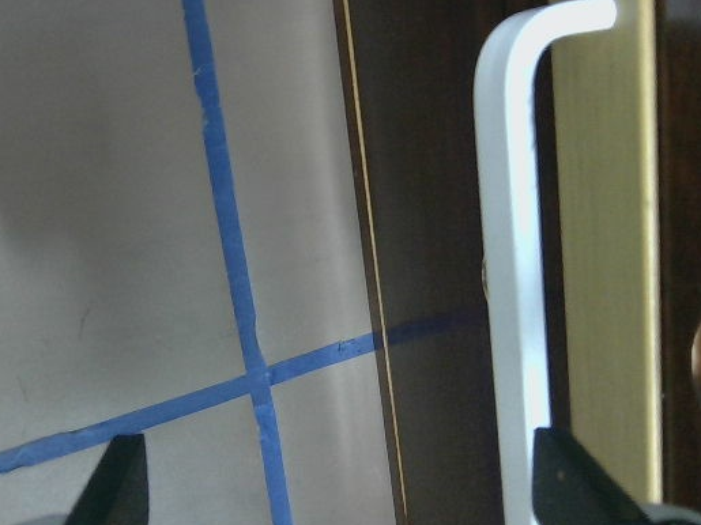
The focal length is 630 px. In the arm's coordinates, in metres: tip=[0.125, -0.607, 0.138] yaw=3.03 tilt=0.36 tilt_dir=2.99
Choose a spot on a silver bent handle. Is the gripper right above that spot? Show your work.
Silver bent handle: at (515, 46)
Where the gripper would land: (211, 310)
Gap right in the picture ≈ 0.036 m
Gap up in the picture ≈ 0.097 m
Picture right, in the arm's axes = (cos(yaw), sin(yaw)) = (cos(3.03), sin(3.03)) = (-0.994, 0.111)
Picture up, in the arm's axes = (-sin(yaw), cos(yaw)) = (-0.111, -0.994)
Move = gap right · picture right + gap up · picture up = 0.036 · (-0.994, 0.111) + 0.097 · (-0.111, -0.994) = (-0.047, -0.092) m
New position = tip + move = (0.125, -0.607) + (-0.047, -0.092) = (0.078, -0.699) m
Length of the move = √((-0.047)² + (-0.092)²) = 0.103 m
Lined up (within 0.02 m)? 0.103 ≥ 0.02, so no
